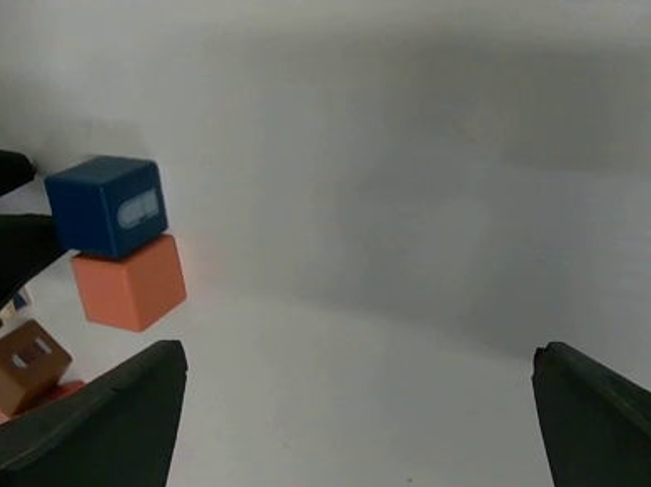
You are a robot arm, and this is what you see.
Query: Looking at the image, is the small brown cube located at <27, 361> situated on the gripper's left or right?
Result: Left for the small brown cube located at <27, 361>.
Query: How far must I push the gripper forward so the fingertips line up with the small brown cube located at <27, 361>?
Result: About 3.6 in, forward only.
